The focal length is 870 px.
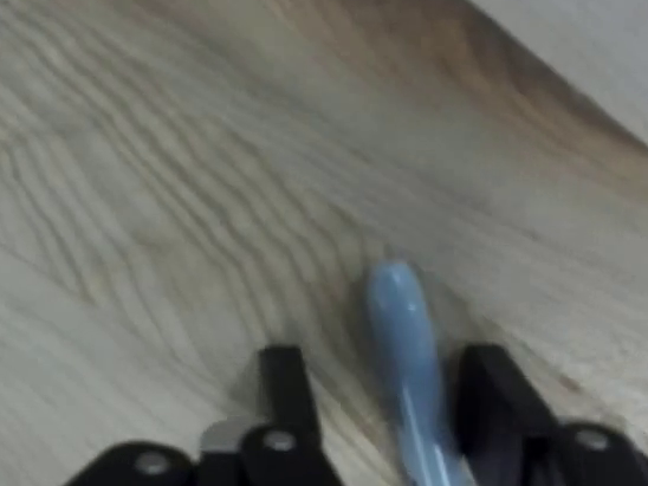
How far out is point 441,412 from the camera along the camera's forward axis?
170 millimetres

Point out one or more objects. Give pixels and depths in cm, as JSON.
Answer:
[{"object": "marker", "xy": [433, 460], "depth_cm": 17.1}]

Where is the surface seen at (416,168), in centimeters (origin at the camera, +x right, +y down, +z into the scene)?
(1.7, -1.3, 16.4)

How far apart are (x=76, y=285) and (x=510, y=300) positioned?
8.3cm

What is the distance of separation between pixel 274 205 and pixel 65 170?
0.039 m

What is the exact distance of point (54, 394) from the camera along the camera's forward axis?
6.49 inches

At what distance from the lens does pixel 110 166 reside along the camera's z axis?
0.516ft

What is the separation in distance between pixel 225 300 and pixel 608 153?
0.249ft

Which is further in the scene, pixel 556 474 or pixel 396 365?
pixel 396 365

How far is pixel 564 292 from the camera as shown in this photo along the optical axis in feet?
0.566

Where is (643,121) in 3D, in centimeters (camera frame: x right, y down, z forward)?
(5.8, -2.2, 16.7)

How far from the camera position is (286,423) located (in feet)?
0.434

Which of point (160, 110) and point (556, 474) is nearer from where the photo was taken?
point (556, 474)

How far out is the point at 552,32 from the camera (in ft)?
0.532

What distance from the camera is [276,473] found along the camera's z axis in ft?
0.380

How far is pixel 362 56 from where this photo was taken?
159 millimetres
